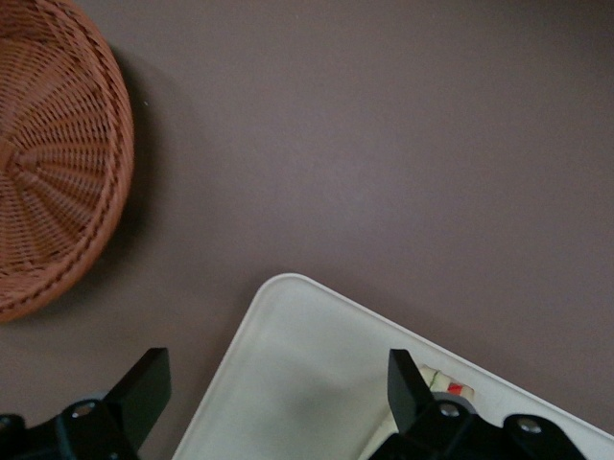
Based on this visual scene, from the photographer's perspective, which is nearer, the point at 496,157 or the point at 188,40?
the point at 496,157

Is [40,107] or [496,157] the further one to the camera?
[40,107]

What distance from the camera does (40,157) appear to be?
336 mm

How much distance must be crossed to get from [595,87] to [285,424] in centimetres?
39.1

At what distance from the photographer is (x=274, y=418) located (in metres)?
0.329

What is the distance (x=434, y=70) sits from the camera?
320 mm

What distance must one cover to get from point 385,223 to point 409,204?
26 millimetres

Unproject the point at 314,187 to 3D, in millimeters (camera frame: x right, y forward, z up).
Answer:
(4, 328, 42)

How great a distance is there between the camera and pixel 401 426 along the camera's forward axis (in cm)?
13.1

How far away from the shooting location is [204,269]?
335 millimetres

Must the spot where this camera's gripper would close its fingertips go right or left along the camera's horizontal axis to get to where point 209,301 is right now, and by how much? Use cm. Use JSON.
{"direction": "left", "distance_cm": 7.8}

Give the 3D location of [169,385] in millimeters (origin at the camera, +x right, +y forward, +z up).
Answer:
(-57, 150, -61)

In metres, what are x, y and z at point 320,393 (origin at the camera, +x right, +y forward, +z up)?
(0.010, 0.326, -0.139)

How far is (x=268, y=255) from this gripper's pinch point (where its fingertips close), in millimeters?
172

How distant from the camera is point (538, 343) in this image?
0.312 m

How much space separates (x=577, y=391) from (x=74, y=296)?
0.450 m

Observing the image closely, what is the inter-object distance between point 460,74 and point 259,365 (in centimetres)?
30.9

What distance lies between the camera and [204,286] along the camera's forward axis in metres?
0.335

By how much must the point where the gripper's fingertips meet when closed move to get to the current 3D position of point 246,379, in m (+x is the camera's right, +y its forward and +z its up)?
(-0.045, 0.167, -0.077)

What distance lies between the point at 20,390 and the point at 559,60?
1.858 ft

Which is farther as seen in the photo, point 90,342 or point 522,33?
point 90,342

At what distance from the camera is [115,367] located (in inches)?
13.45

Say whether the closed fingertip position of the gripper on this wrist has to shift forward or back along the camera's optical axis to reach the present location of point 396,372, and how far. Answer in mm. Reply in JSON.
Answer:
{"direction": "back", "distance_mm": 32}

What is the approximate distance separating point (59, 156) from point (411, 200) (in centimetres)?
31.8

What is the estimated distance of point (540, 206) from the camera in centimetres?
31.3
